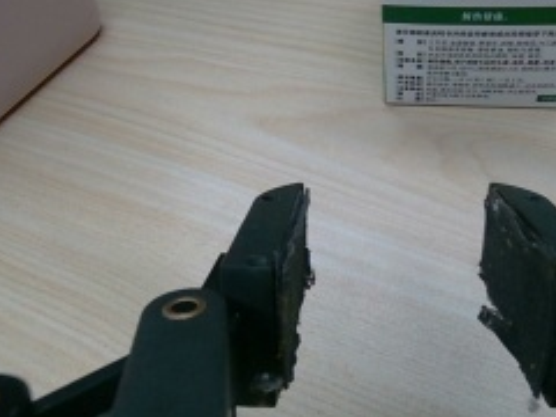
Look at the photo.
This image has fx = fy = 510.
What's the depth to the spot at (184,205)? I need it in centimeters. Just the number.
19.4

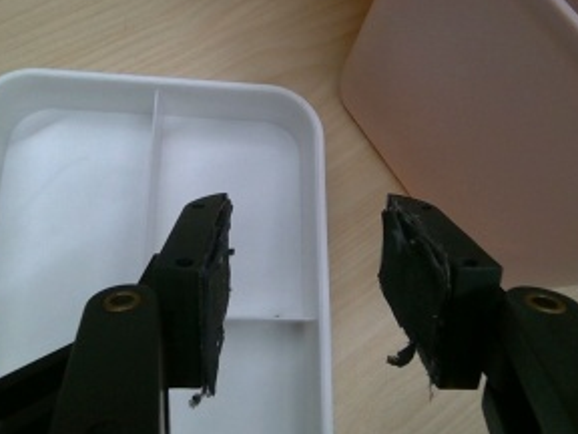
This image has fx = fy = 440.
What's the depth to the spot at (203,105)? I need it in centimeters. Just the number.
22.1

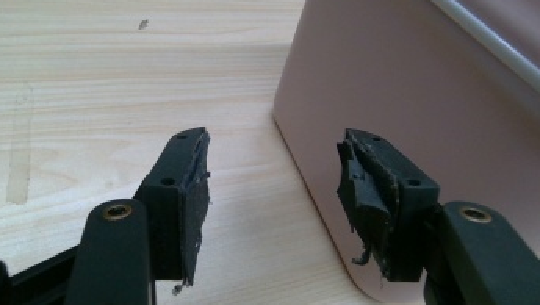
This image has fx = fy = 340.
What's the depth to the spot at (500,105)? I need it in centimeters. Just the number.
10.4

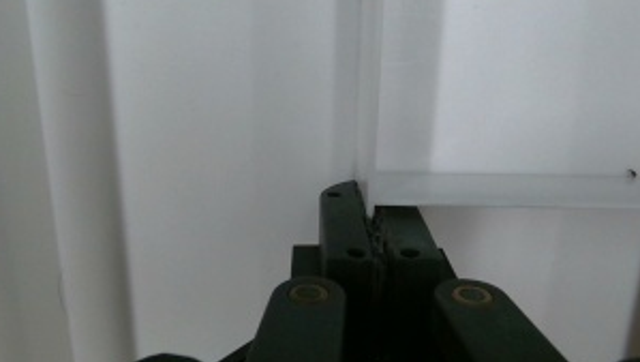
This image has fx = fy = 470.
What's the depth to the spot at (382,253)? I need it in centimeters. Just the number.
9.2

